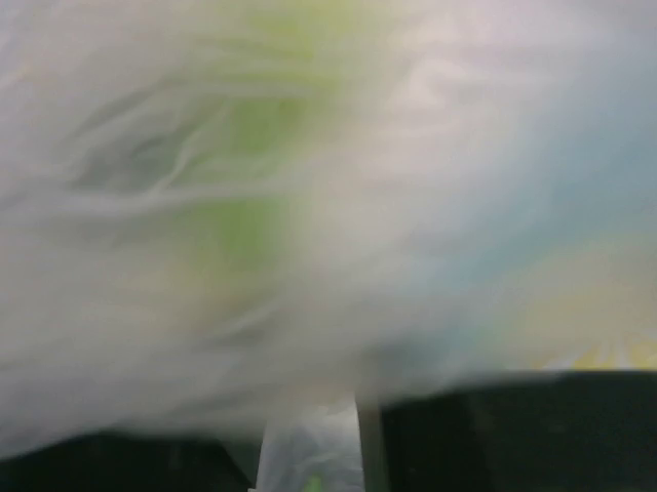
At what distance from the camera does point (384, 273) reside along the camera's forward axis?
0.919 ft

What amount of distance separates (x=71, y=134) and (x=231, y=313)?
5.10 inches

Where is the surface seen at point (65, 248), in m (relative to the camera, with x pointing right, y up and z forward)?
(-0.144, 0.001, 0.215)

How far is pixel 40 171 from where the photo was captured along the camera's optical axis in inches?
7.85

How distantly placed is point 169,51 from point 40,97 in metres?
0.065

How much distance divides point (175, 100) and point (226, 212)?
0.065 meters

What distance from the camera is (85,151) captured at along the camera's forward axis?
0.204m

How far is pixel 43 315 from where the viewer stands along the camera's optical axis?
0.225 metres

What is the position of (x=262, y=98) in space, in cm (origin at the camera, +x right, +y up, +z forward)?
(-3.8, 8.4, 22.1)

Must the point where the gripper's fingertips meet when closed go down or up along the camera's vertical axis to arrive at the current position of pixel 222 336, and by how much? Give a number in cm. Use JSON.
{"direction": "down", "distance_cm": 3.5}

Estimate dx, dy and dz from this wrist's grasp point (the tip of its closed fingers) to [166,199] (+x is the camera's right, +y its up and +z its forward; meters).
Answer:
(-0.085, 0.047, 0.073)

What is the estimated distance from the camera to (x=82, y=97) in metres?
0.197

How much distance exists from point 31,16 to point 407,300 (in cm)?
26.0

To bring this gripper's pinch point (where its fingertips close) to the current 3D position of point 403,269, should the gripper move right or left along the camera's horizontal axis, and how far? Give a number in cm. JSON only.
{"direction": "right", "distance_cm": 5.7}

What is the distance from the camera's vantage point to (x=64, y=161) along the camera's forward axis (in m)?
0.202

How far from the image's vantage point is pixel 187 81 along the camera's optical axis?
8.25 inches

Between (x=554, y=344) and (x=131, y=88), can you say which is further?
(x=554, y=344)

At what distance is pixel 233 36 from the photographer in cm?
21.0

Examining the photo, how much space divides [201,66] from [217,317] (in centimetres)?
14.5

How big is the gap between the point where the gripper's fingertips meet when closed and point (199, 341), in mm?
137

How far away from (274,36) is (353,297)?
16.6 centimetres

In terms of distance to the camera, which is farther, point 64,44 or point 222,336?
point 222,336

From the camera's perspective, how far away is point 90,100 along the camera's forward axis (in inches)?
7.82

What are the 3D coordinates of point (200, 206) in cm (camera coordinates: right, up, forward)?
(-7.4, 2.5, 22.7)
